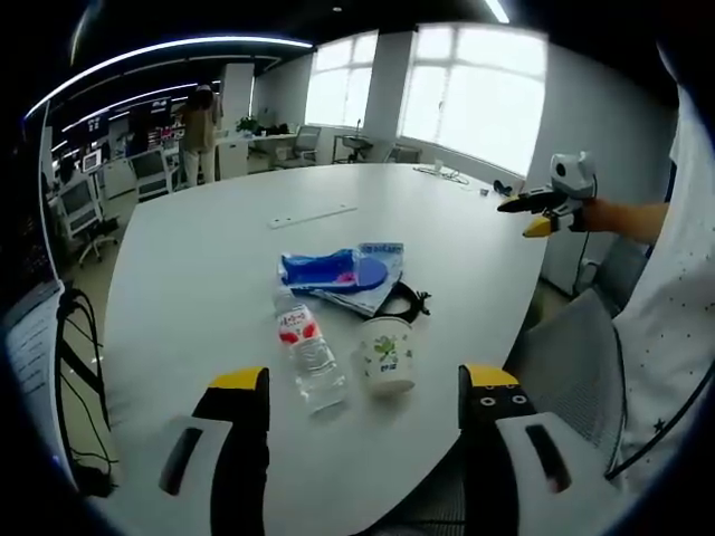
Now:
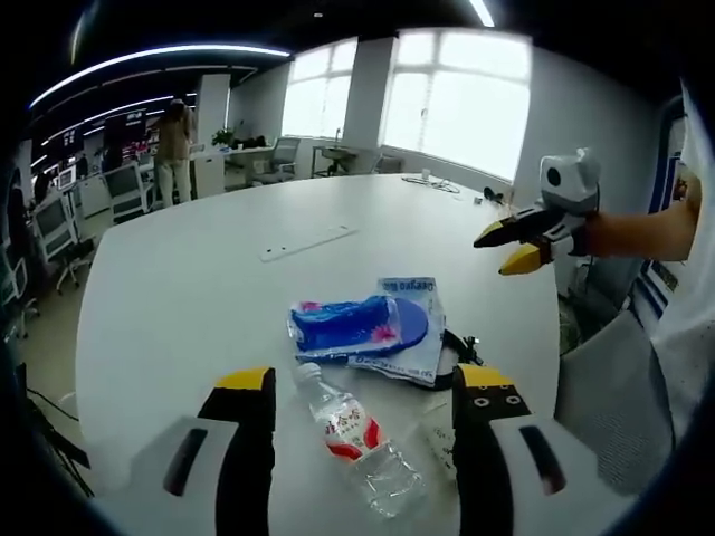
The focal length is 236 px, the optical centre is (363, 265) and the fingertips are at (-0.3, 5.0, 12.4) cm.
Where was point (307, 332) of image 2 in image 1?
[291, 271]
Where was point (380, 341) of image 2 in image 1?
[342, 282]
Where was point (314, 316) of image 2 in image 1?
[298, 261]
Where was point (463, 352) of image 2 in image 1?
[414, 302]
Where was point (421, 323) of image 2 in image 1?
[380, 274]
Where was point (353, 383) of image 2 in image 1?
[317, 310]
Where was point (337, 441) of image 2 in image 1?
[286, 330]
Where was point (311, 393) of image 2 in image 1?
[281, 304]
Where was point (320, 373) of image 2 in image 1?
[290, 294]
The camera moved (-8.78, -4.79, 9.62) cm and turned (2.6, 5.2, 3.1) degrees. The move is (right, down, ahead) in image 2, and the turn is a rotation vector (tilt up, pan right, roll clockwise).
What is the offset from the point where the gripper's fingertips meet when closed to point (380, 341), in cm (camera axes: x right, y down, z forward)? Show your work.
Same point in image 1: (342, 282)
Lens distortion: small
With the camera's turn undone = (342, 282) rotated by (-2.6, -5.2, -3.1) degrees = (321, 295)
Disparity in x = 321 − 380 = -59 px
Pixels from centre = 321 − 363 = -42 px
Depth = (focal length × move right − pixels from centre × move ahead) ÷ disparity = (236 × (-8.78) − (-42) × 9.62) ÷ (-59) = (-2072.08 − (-404.04)) ÷ (-59) = -1668.04 ÷ (-59) = 28.3 cm
Right of the camera ≈ 2.1 cm
Down from the camera ≈ 9.4 cm
Offset = (right, down, depth) − fingertips = (2.1, 9.4, 28.3) − (-0.3, 5.0, 12.4) = (2.4, 4.4, 15.9) cm
Is that point where the fingertips would close? no
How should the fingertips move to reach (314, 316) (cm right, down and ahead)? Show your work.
Same point in image 1: (298, 261)
Lens distortion: small
With the camera's turn undone = (298, 261) rotated by (-2.6, -5.2, -3.1) degrees = (274, 276)
Disparity in x = 274 − 314 = -40 px
Pixels from centre = 274 − 363 = -89 px
Depth = (focal length × move right − pixels from centre × move ahead) ÷ disparity = (236 × (-8.78) − (-89) × 9.62) ÷ (-40) = (-2072.08 − (-856.18)) ÷ (-40) = -1215.9 ÷ (-40) = 30.4 cm
Right of the camera ≈ -6.5 cm
Down from the camera ≈ 6.7 cm
Offset = (right, down, depth) − fingertips = (-6.5, 6.7, 30.4) − (-0.3, 5.0, 12.4) = (-6.2, 1.7, 18.0) cm
Is that point where the fingertips would close? no
